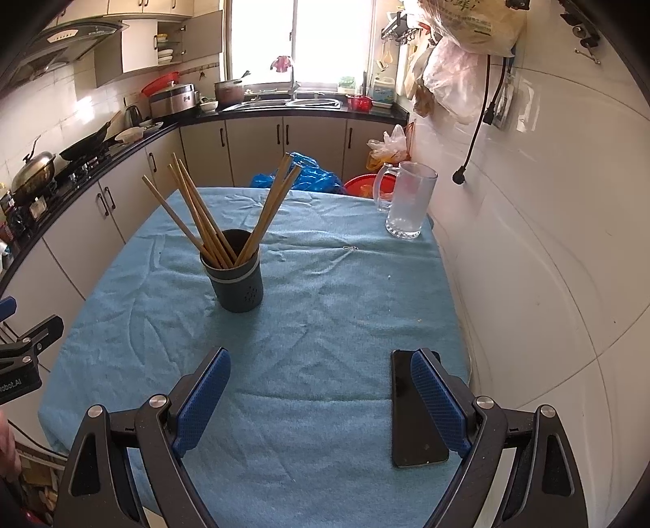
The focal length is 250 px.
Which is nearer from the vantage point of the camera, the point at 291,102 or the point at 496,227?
the point at 496,227

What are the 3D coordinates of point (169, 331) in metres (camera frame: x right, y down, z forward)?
(-0.235, 0.079, 0.331)

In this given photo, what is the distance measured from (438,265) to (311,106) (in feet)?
4.27

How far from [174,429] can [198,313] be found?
328 millimetres

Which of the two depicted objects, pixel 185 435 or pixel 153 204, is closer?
pixel 185 435

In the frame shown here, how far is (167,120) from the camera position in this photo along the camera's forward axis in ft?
3.78

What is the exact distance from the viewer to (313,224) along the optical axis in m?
0.52

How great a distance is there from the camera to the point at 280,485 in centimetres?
20.8

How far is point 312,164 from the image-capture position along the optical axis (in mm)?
908

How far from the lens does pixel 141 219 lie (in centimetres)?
112.1

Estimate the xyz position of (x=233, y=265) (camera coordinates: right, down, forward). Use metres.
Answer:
(-0.124, -0.021, 0.341)

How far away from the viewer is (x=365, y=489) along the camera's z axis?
20.9cm

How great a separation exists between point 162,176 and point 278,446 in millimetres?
1598

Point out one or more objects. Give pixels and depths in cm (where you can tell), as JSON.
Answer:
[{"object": "glass mug", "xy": [408, 199]}, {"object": "cup", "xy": [236, 272], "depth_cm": 30.0}, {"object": "phone", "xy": [410, 414], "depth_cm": 26.6}, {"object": "kitchen counter", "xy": [124, 150], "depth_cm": 86.8}]

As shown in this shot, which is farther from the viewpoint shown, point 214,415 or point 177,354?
point 177,354

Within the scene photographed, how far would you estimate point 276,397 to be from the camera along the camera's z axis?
28.5cm

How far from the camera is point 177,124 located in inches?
46.77

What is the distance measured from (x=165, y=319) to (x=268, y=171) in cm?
137.1
